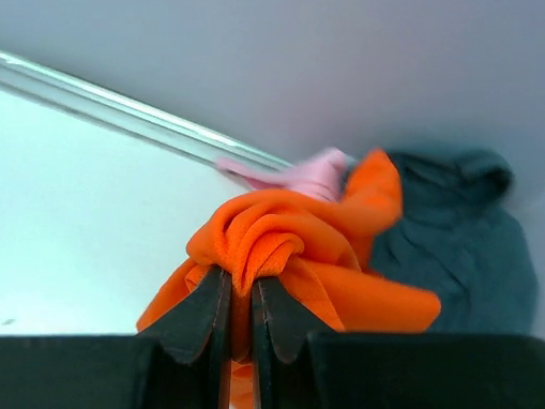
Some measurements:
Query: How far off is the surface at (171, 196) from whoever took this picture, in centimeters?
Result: 59.6
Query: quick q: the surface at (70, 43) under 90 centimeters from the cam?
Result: Yes.
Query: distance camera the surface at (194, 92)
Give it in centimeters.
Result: 56.2
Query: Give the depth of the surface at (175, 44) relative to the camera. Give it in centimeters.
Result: 49.0
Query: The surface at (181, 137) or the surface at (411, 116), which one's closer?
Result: surface at (411, 116)
